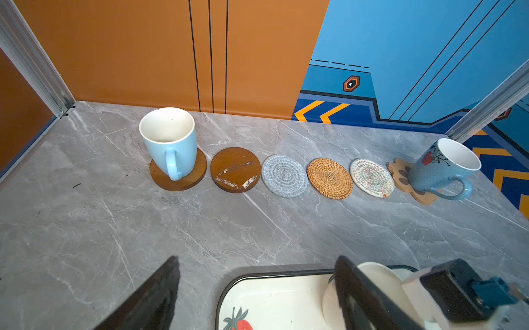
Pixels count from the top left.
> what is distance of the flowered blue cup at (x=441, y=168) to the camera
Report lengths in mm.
379
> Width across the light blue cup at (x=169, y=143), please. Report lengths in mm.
76
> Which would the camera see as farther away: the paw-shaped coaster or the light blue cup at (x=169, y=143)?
paw-shaped coaster
